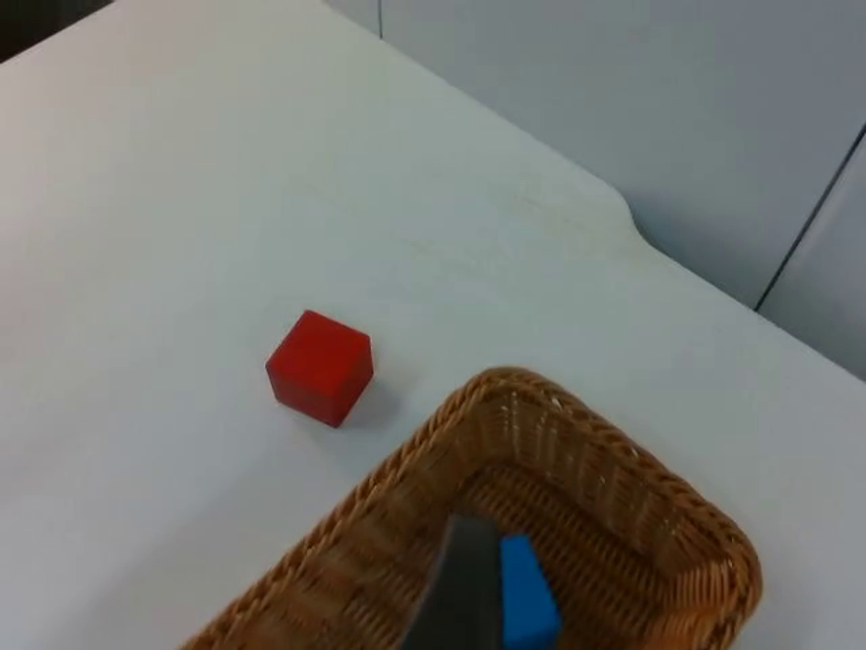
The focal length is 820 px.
**Question:** Is the blue cube located at (x=531, y=616) or the basket the nearer one?
**Answer:** For the blue cube located at (x=531, y=616) versus the basket, closer to the camera is the blue cube.

**Question:** Looking at the picture, what's the actual width of the red cube located at (x=320, y=369) (cm)? No need to be exact.
**Answer:** In reality, the red cube located at (x=320, y=369) is 6 centimeters wide.

